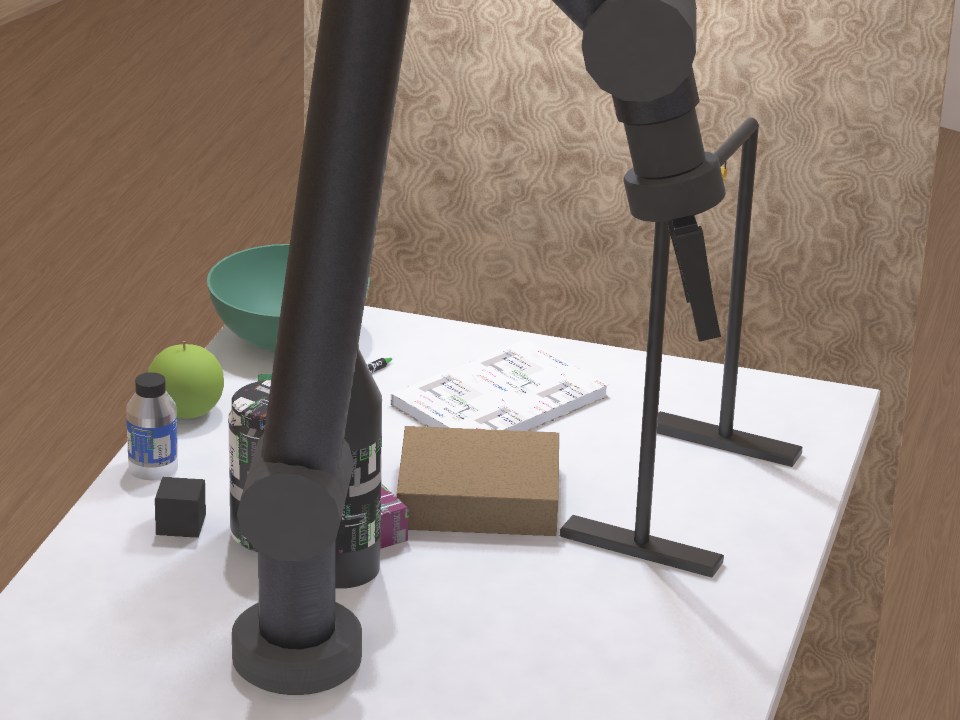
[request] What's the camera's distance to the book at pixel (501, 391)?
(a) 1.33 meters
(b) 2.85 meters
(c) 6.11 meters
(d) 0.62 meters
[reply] (b)
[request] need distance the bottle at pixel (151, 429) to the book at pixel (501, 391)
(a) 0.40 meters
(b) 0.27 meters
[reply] (a)
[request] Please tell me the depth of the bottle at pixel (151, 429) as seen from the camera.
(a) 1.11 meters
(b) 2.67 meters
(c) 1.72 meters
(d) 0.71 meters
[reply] (b)
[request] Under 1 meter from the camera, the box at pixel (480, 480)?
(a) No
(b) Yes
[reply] (a)
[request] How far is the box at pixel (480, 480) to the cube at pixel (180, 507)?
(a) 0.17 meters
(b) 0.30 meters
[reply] (b)
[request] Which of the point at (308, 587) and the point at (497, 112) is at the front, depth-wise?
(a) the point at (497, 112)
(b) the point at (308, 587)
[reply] (b)
